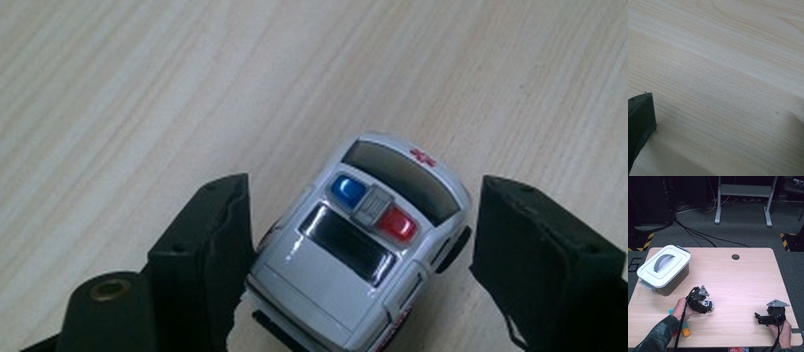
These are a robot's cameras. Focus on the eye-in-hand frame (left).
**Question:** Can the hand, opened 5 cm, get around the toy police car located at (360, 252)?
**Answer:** Yes.

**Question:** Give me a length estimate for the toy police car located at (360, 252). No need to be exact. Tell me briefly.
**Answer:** About 6 cm.

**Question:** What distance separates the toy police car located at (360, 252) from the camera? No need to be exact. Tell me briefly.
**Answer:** Close to 10 cm.

